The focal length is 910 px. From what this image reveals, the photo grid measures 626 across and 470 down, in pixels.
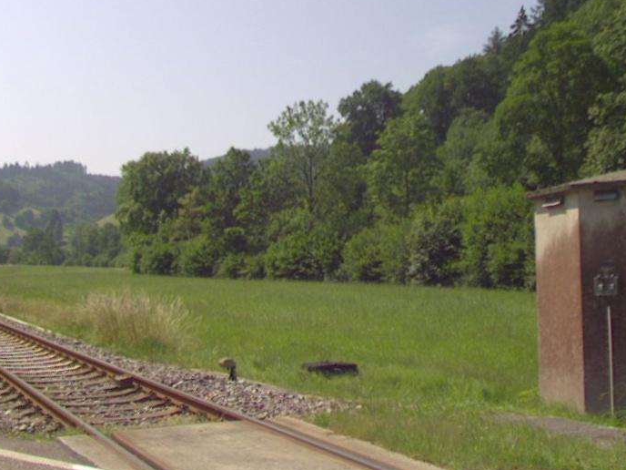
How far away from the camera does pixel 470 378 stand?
51.0 ft

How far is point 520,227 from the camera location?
53.9 m

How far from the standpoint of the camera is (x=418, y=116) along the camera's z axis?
73947 mm

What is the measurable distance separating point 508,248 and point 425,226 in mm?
8649

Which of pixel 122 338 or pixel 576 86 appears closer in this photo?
pixel 122 338

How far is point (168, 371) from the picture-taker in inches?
584

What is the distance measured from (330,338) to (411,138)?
162 feet

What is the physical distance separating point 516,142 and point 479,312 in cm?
2133

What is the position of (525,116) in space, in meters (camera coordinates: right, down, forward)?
(12.28, -6.66, 53.34)

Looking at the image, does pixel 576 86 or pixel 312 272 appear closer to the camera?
pixel 576 86

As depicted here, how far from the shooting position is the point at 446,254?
195 feet

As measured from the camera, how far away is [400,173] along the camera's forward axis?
71724 mm

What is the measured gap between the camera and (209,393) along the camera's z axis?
1152cm

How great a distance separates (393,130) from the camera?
243 ft

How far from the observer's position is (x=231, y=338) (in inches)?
983

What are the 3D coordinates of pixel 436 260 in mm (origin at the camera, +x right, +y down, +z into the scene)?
(8035, 1631, 59786)

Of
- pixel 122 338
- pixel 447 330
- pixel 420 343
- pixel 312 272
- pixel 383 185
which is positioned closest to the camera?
pixel 122 338

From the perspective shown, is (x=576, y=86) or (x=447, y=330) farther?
(x=576, y=86)

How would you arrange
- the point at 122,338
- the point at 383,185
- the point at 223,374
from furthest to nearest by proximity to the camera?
the point at 383,185 → the point at 122,338 → the point at 223,374

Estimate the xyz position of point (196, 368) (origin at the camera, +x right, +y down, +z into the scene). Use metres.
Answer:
(-1.97, 2.19, 15.21)

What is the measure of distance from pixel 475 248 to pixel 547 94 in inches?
427

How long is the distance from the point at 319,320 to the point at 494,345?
11.0 m

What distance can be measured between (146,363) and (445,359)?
21.7 ft
